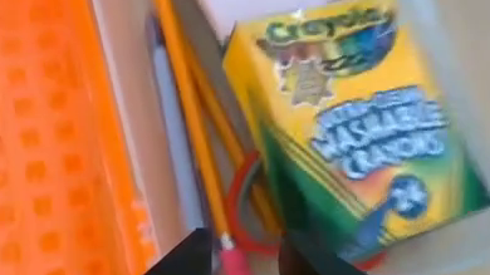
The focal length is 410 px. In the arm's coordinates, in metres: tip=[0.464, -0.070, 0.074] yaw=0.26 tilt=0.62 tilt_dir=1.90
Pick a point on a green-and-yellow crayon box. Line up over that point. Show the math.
Green-and-yellow crayon box: pixel (357, 126)
Going straight down, the gripper lands at: (241, 267)
Gap right in the image ≈ 0.040 m
Gap up in the image ≈ 0.044 m
Image right, in the arm's axes = (cos(yaw), sin(yaw)) = (cos(0.26), sin(0.26)) = (0.966, 0.257)
Image up, in the arm's axes = (-sin(yaw), cos(yaw)) = (-0.257, 0.966)
Move = gap right * image right + gap up * image up = 0.040 * (0.966, 0.257) + 0.044 * (-0.257, 0.966) = (0.027, 0.053) m
Goal = tip + move = (0.464, -0.070) + (0.027, 0.053) = (0.491, -0.017) m
Length of the move = sqrt(0.027^2 + 0.053^2) = 0.059 m
Lined up before the move (within 0.02 m)? 0.059 >= 0.02, so no
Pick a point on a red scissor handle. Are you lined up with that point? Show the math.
Red scissor handle: pixel (244, 201)
Going straight down, the gripper lands at: (241, 267)
Gap right in the image ≈ 0.002 m
Gap up in the image ≈ 0.026 m
Image right, in the arm's axes = (cos(yaw), sin(yaw)) = (cos(0.26), sin(0.26)) = (0.966, 0.257)
Image up, in the arm's axes = (-sin(yaw), cos(yaw)) = (-0.257, 0.966)
Move = gap right * image right + gap up * image up = 0.002 * (0.966, 0.257) + 0.026 * (-0.257, 0.966) = (-0.005, 0.026) m
Goal = tip + move = (0.464, -0.070) + (-0.005, 0.026) = (0.459, -0.044) m
Length of the move = sqrt((-0.005)^2 + 0.026^2) = 0.026 m
Lined up (within 0.02 m)? 0.026 >= 0.02, so no
